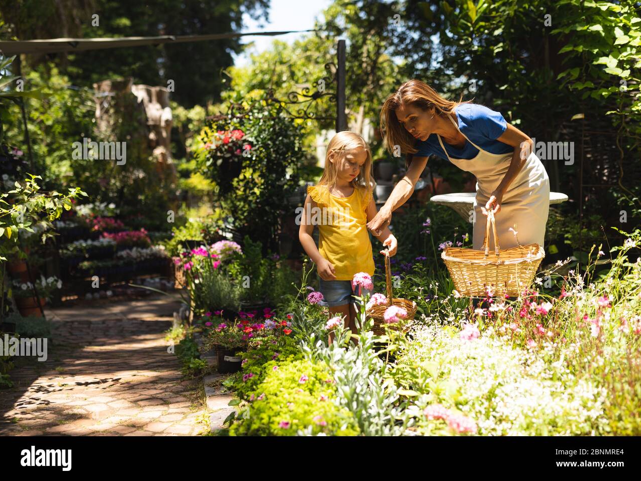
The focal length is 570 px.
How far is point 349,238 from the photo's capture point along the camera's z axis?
308 cm

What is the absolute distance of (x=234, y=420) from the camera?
2.94 metres

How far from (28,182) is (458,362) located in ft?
10.7

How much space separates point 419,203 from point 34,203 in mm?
4014

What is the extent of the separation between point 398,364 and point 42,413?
2.18 meters

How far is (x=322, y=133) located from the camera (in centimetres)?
1498

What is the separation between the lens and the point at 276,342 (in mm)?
3479

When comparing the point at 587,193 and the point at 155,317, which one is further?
the point at 155,317

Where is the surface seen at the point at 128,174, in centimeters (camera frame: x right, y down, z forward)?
(-387, -133, 1147)

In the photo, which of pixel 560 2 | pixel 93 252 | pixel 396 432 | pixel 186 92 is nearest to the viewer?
pixel 396 432

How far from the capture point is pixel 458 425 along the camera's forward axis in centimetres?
210

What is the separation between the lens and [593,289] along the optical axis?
3226mm

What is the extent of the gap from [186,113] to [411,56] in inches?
449

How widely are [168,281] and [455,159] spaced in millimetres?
6787

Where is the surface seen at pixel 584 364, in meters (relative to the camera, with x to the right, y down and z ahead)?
(1.19, 0.56, 2.55)

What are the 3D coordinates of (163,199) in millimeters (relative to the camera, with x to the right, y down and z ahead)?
(-3254, -850, 11792)

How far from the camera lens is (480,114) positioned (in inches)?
117

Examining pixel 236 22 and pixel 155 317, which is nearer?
pixel 155 317

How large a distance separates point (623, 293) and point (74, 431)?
3296 millimetres

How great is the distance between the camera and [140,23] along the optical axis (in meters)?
18.2

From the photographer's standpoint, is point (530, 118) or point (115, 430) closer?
point (115, 430)

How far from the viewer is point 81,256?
836 cm

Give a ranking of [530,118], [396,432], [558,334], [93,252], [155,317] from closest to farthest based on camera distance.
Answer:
[396,432]
[558,334]
[530,118]
[155,317]
[93,252]
